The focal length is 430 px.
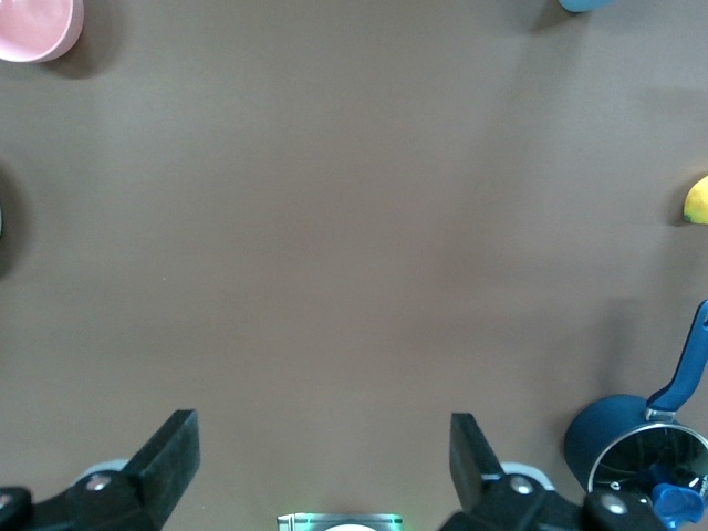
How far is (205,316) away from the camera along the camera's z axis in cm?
59.1

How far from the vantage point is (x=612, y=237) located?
1.853 feet

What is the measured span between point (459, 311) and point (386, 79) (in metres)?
0.32

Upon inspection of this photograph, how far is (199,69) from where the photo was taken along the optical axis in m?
0.52

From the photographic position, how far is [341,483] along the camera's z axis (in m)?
0.66

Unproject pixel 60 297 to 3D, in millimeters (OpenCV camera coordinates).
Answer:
(-409, 41, 585)

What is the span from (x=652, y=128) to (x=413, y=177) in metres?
0.31

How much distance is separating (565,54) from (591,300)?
1.046ft

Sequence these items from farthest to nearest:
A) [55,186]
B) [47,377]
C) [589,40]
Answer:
[47,377] → [55,186] → [589,40]

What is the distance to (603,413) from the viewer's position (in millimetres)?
596

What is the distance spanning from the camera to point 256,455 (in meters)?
0.64

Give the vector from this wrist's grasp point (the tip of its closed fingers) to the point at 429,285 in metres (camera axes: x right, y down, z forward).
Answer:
(0.109, -0.035, 0.415)

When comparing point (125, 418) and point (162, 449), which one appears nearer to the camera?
point (162, 449)

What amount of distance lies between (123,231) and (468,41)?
0.50 meters

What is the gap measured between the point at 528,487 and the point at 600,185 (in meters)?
0.55

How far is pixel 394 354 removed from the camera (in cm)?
60.3

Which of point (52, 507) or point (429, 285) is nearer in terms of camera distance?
point (52, 507)

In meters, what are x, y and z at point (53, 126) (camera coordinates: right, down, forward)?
(-0.381, -0.177, 0.533)

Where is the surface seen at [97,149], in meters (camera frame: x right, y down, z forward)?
(-0.329, -0.149, 0.539)

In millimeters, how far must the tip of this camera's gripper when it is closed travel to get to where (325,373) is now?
457

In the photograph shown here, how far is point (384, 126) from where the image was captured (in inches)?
20.91

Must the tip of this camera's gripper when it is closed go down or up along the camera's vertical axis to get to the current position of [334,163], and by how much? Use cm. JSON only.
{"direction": "up", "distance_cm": 19.1}

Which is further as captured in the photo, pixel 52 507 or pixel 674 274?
pixel 674 274

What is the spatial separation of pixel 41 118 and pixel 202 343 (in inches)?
13.78

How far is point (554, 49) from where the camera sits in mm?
512

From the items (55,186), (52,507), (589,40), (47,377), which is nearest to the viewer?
(52,507)

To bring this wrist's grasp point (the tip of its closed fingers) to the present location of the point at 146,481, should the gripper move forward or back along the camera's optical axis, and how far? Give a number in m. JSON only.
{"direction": "back", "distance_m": 0.051}
